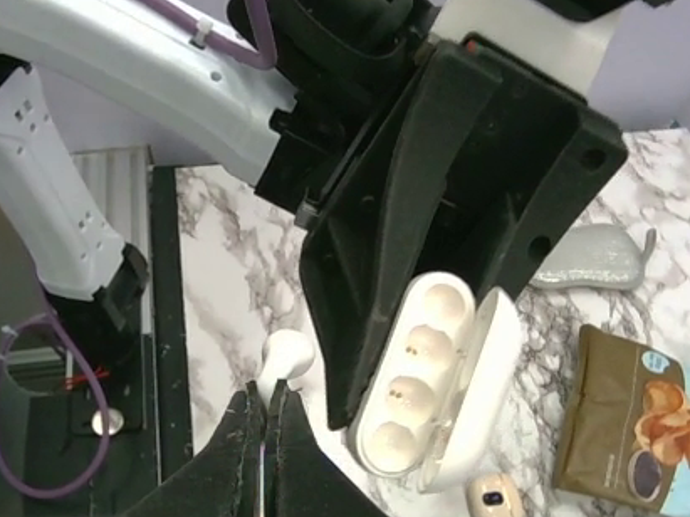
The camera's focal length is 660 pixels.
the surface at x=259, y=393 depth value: 13.7cm.
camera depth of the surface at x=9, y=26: 33.3cm.
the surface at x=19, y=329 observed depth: 67.0cm.
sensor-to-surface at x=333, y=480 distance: 8.9cm.
